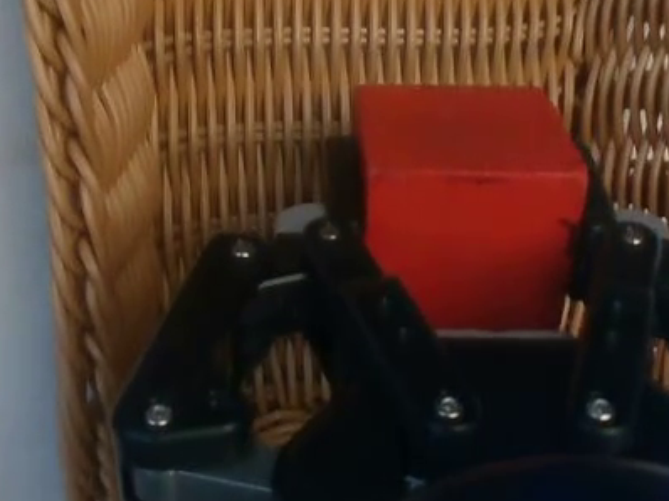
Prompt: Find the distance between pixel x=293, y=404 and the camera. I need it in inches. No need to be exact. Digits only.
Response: 12

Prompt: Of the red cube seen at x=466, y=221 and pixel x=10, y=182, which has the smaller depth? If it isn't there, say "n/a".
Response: red cube seen at x=466, y=221

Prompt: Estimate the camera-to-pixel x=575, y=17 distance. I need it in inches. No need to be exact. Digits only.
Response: 12

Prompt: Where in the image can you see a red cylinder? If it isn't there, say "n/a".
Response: n/a

